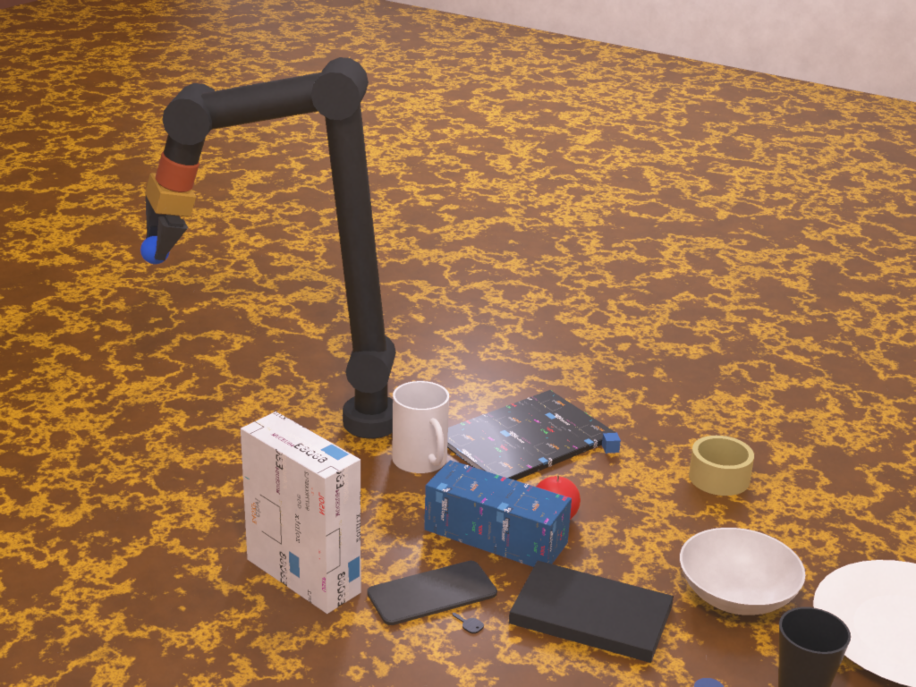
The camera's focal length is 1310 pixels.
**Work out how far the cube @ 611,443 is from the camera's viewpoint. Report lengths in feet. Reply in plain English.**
Depth: 6.7 ft.

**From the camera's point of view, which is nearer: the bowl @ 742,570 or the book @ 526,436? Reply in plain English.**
The bowl is nearer.

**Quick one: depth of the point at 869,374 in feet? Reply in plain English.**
Approximately 7.5 ft.

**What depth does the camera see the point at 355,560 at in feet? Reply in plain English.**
I'd say 5.6 ft.

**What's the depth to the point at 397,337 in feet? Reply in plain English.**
The depth is 7.7 ft.

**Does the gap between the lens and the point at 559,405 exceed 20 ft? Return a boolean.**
false

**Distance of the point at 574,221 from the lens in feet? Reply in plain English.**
It's roughly 9.4 ft from the lens.

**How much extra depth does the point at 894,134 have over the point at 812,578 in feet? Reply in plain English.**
Something like 5.5 ft.

